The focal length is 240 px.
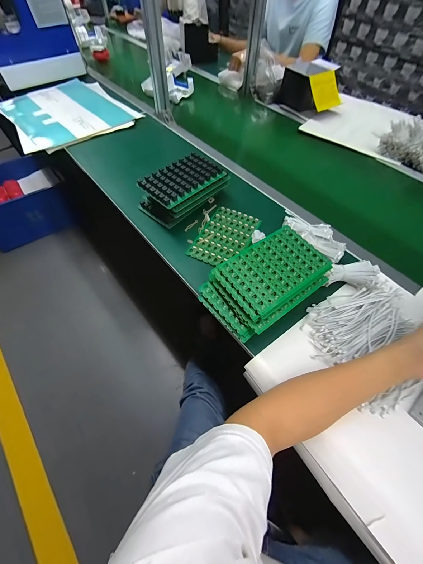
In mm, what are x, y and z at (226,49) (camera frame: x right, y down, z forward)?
(76, -1135, 1188)

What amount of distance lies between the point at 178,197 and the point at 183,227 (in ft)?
0.278

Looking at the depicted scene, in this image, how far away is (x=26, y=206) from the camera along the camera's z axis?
130.7 centimetres

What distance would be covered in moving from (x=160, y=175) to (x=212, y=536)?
60.4 cm

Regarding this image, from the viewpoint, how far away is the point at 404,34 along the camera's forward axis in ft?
4.575

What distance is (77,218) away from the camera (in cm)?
136.1

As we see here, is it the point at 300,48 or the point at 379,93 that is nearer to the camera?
the point at 300,48

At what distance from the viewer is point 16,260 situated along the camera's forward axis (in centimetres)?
142.3

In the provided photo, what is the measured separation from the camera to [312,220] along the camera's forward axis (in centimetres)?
64.8

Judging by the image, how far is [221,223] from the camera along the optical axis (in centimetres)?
61.0

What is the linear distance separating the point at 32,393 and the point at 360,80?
107.15 inches

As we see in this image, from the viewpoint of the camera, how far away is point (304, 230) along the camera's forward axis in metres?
0.544

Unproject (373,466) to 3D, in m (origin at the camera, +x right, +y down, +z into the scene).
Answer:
(0.244, 0.277, 0.356)

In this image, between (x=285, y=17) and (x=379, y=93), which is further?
(x=379, y=93)

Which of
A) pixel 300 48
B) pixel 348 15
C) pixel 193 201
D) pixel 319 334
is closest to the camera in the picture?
pixel 319 334

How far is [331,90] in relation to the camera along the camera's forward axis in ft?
2.995

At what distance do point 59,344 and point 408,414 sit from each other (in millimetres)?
1328

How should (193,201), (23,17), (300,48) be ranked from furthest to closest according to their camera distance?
(300,48) > (23,17) > (193,201)

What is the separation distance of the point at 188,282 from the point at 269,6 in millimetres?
1474

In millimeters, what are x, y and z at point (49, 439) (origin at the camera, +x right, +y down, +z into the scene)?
(-618, 603, 919)

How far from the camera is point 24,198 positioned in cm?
129.1

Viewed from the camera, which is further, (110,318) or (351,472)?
(110,318)

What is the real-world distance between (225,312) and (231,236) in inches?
8.90
